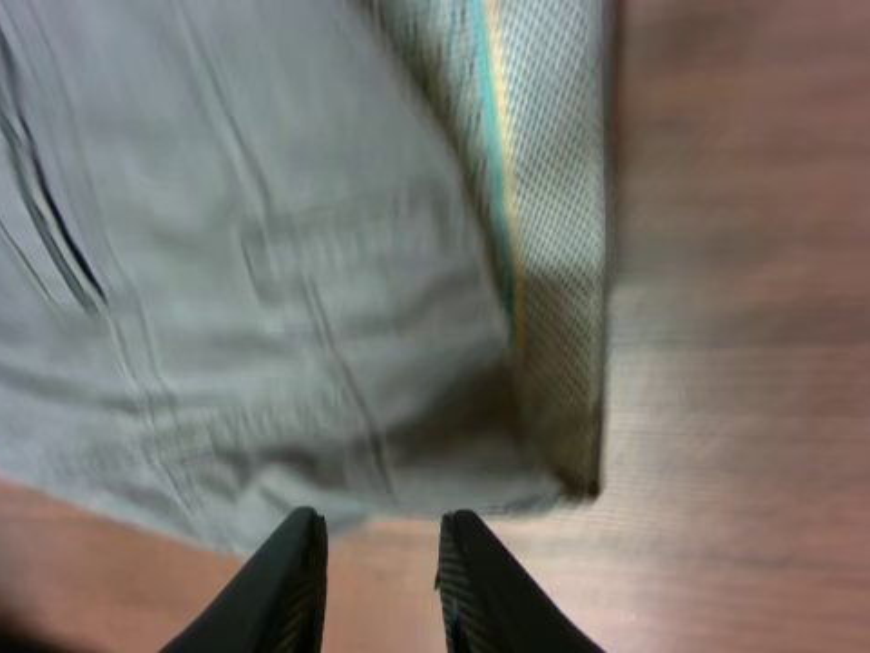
jaws-to-grey garment at (138,214) translation (mm): 78 to the left / 25 up / 113 forward
